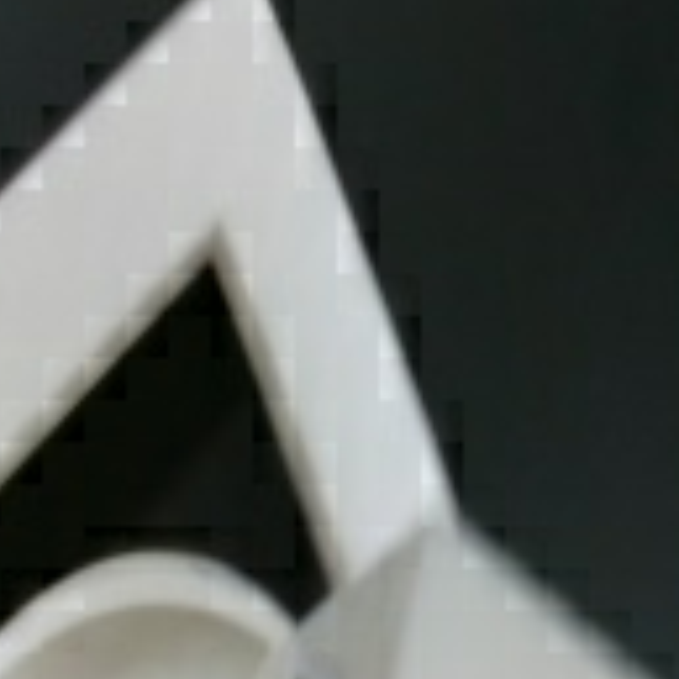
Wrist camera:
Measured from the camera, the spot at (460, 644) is 9 centimetres away.
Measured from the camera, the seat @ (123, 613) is 15 centimetres away.
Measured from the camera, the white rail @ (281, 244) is 15 centimetres away.
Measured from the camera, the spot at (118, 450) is 17 centimetres away.
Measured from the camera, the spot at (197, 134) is 15 centimetres away.
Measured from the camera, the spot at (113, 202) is 15 centimetres away.
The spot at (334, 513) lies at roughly 15 centimetres from the camera.
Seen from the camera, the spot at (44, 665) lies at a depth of 15 centimetres.
